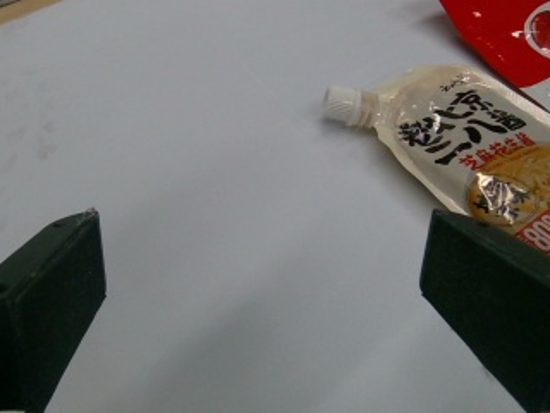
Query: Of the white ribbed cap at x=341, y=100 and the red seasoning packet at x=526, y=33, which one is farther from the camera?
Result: The red seasoning packet
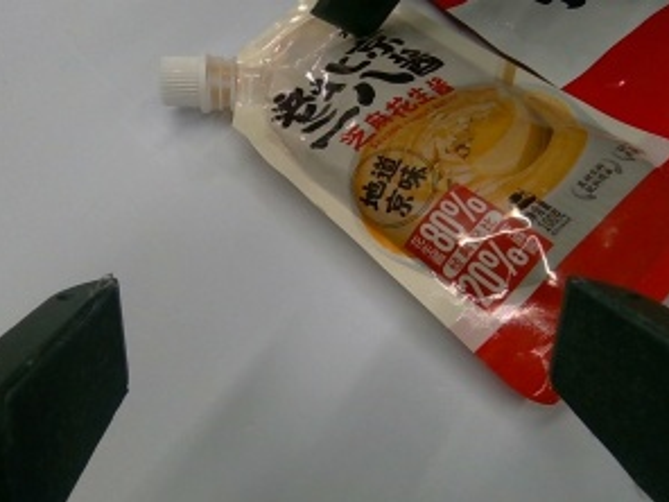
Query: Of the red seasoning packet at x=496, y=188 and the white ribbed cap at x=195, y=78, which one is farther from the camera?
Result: The white ribbed cap
